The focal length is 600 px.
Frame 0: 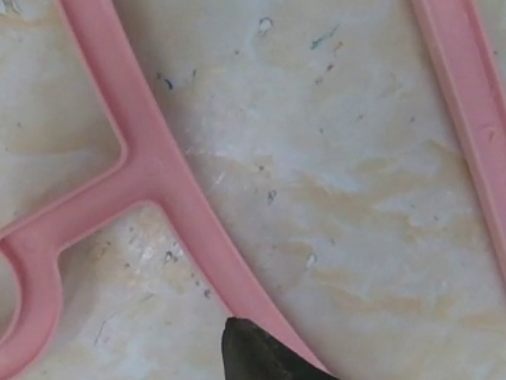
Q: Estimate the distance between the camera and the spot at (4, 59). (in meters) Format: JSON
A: {"value_m": 0.182}
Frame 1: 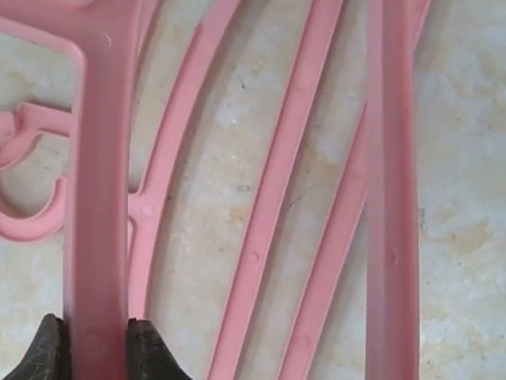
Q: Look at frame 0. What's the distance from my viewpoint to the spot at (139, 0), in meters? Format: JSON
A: {"value_m": 0.188}
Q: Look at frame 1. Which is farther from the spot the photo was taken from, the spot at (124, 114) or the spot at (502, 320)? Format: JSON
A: {"value": "spot at (502, 320)"}
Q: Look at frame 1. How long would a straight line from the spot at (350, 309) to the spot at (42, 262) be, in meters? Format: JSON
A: {"value_m": 0.185}
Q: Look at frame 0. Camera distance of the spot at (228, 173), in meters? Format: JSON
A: {"value_m": 0.211}
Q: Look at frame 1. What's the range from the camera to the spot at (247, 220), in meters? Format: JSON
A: {"value_m": 0.333}
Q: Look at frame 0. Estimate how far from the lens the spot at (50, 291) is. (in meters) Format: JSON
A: {"value_m": 0.199}
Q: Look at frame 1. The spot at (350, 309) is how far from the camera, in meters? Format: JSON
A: {"value_m": 0.331}
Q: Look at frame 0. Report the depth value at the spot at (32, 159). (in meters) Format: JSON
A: {"value_m": 0.193}
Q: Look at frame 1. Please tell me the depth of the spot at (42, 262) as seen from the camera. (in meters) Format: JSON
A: {"value_m": 0.360}
